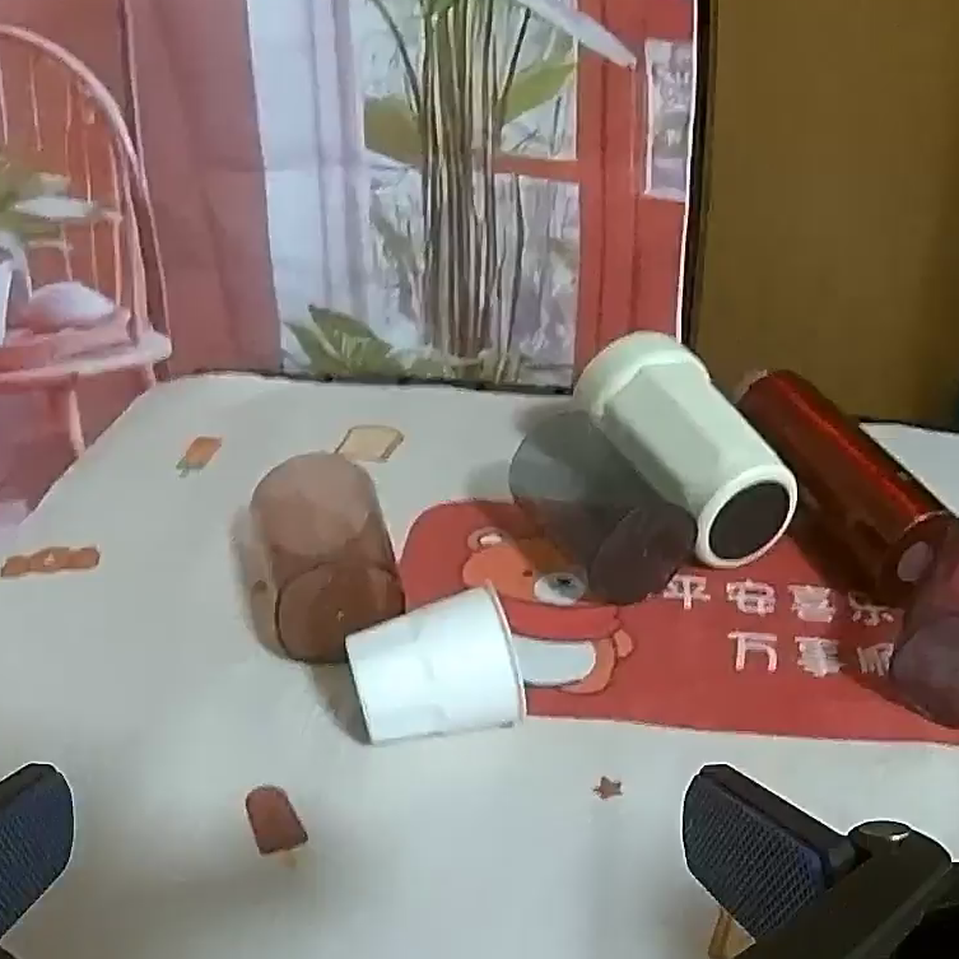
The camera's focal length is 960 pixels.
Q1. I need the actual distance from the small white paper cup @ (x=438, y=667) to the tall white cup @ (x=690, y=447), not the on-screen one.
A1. 200 mm

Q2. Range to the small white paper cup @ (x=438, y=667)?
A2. 383 mm

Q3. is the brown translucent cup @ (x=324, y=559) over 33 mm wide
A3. Yes

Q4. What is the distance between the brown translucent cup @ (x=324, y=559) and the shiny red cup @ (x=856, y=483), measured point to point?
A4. 301 mm

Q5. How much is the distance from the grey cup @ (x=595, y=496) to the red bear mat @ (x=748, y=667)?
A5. 114 mm

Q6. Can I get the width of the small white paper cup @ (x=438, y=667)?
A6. 66 mm

